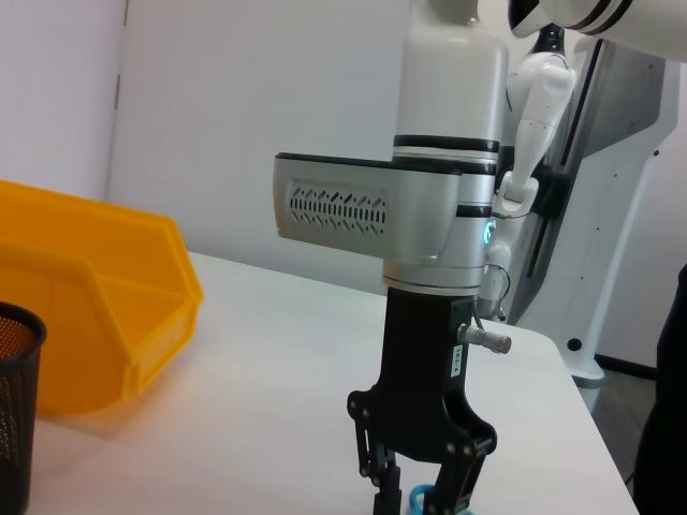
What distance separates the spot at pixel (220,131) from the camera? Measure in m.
0.87
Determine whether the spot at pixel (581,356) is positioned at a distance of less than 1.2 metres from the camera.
No
